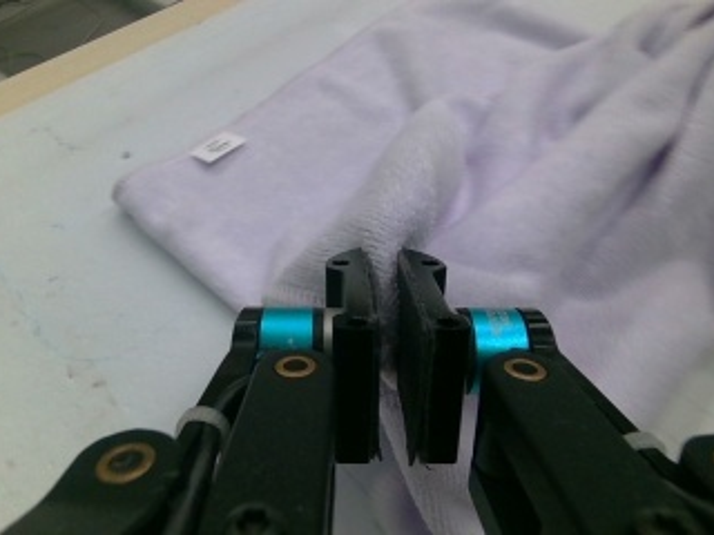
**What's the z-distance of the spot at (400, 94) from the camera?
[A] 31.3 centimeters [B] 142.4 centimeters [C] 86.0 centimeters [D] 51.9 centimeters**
[A]

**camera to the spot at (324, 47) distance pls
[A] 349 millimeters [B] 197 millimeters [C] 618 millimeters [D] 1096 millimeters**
[A]

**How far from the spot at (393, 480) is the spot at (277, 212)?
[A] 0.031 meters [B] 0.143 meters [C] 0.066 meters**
[B]

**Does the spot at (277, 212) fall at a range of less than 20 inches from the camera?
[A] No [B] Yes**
[B]

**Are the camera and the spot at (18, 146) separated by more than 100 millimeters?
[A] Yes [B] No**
[A]

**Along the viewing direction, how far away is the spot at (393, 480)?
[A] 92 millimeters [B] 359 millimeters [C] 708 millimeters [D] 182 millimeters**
[D]

